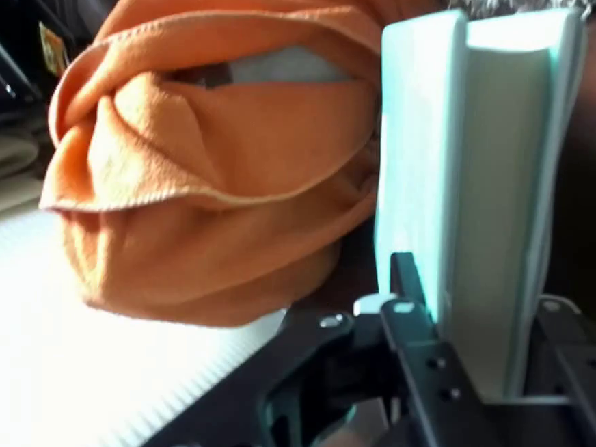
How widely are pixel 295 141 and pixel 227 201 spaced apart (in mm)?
88

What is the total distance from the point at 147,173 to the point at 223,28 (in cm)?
12.8

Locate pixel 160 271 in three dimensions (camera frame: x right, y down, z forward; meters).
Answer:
(-0.093, 0.033, 0.353)

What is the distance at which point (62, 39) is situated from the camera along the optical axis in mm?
1287

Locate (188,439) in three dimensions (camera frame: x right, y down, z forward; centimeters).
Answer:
(-1.8, 3.6, 8.6)

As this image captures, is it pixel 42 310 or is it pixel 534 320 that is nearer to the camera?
pixel 534 320

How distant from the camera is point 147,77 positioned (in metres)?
0.386

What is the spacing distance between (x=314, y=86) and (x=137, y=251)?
0.190 m

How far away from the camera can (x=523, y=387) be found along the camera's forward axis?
0.417ft

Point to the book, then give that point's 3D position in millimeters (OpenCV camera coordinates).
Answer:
(504,163), at (54, -16, 126)

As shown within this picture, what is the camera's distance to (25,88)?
4.476 feet

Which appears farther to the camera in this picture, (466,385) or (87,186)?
(87,186)

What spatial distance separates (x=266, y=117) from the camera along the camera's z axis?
398 mm

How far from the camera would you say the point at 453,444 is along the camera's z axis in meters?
0.071

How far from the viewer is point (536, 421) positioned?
8.6 centimetres

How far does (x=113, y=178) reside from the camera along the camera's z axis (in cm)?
35.2

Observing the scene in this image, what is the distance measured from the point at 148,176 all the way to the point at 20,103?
47.12 inches
